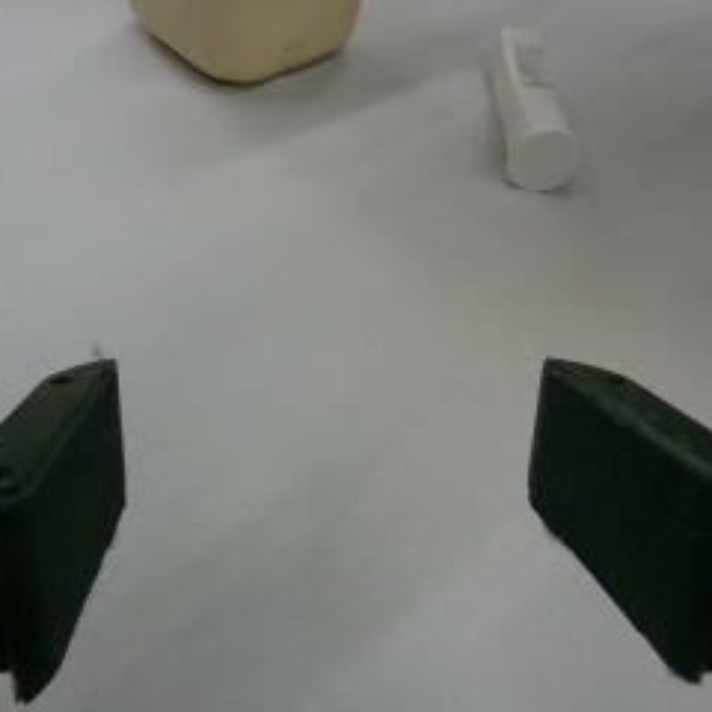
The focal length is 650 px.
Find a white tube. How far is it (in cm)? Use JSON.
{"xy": [541, 140], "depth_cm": 23.7}
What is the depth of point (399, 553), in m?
0.16
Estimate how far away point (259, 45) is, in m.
0.25
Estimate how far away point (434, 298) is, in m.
0.21
